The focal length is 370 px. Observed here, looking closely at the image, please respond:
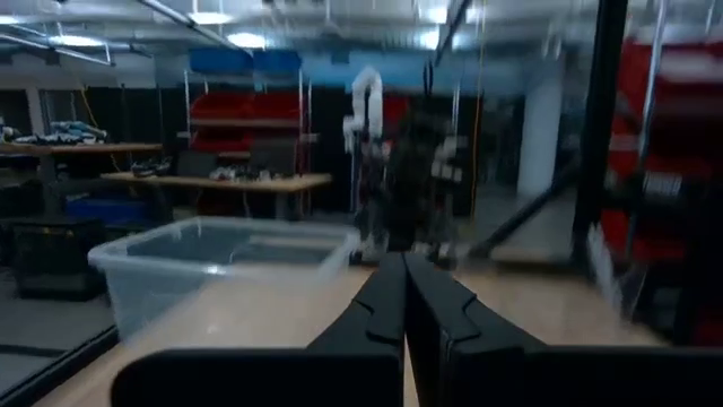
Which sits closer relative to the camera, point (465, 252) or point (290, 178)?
point (465, 252)

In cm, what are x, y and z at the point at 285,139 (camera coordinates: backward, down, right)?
(-333.7, -61.3, -71.8)

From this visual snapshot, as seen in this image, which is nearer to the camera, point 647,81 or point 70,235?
point 647,81

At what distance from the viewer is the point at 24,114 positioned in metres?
3.948

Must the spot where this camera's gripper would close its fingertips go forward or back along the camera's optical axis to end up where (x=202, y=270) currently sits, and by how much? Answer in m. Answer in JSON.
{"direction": "forward", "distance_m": 0.218}

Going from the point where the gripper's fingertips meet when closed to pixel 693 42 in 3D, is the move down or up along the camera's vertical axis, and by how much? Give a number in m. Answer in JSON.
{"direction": "up", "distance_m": 0.704}

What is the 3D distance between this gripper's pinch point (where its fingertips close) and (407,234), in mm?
662

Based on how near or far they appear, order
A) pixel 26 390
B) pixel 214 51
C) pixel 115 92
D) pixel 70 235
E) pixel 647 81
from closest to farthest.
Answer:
pixel 26 390 → pixel 647 81 → pixel 70 235 → pixel 214 51 → pixel 115 92

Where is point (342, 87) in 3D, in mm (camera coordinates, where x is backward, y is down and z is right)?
(-3639, -1187, -211)

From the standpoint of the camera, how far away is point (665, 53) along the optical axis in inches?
58.87

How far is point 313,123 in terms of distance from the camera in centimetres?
368.4

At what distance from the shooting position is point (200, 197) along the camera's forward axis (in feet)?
11.314

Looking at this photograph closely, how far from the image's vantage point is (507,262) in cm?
77.7

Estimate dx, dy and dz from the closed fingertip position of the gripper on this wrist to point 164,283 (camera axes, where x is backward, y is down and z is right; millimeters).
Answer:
(-237, 54, -201)

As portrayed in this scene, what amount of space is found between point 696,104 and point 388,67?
3221 millimetres

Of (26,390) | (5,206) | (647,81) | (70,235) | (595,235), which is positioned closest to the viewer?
(26,390)

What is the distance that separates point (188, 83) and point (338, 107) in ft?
5.109

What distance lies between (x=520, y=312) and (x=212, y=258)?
0.483m

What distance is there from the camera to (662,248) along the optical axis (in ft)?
4.702

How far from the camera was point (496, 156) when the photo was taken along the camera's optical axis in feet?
13.830

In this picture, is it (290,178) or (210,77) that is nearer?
(290,178)

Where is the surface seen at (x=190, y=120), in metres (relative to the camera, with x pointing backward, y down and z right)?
(-3.562, -0.846, -1.700)

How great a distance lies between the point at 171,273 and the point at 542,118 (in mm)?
4478

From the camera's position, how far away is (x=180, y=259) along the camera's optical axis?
49.4cm

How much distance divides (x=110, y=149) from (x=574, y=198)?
3.491m

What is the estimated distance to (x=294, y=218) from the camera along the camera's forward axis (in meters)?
3.181

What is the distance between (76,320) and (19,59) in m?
3.700
